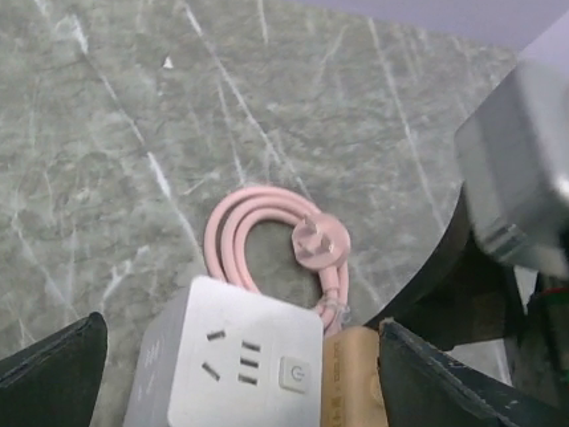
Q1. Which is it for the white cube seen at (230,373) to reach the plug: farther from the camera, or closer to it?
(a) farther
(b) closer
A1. a

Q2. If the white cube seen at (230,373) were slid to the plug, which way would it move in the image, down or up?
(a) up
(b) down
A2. a

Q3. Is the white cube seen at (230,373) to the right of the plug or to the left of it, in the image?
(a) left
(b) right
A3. a

